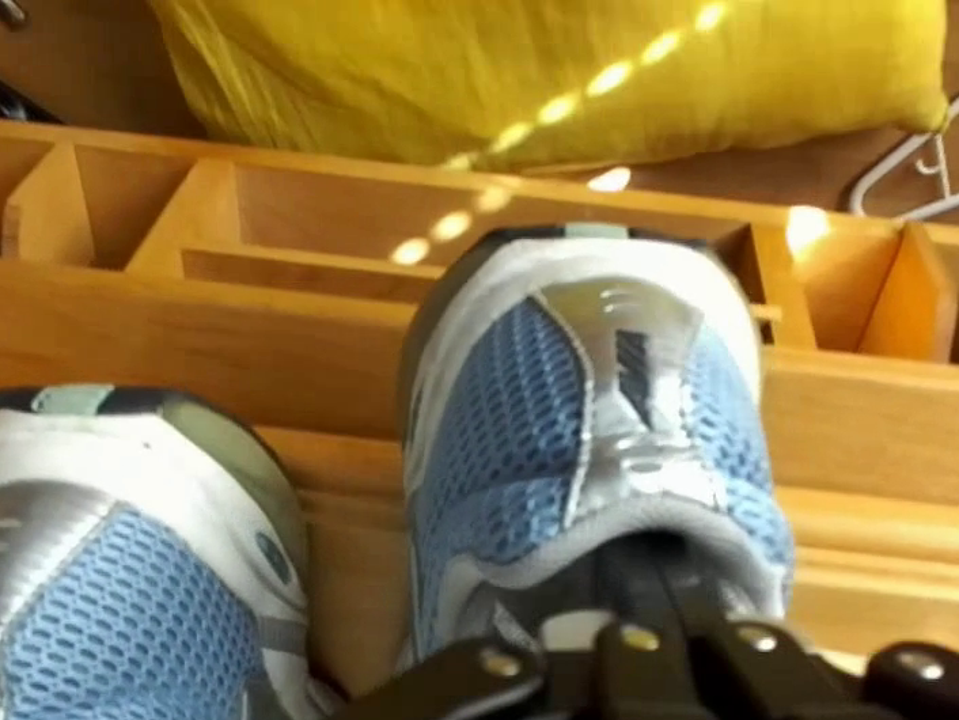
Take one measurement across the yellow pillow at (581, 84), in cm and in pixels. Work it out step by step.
True span ≈ 40.2 cm
Endpoints: (182, 84), (940, 84)
Span in the image = 940 - 182 = 758 px
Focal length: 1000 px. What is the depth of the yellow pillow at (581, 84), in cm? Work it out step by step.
Distance = focal length · true span / span in the image = 1000 · 40.2 / 758 = 53.0 cm
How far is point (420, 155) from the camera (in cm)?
53.9
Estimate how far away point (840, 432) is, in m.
0.302
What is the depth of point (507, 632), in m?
0.164
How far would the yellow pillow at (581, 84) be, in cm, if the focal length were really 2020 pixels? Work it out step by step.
Distance = focal length · true span / span in the image = 2020 · 40.2 / 758 = 107.1 cm
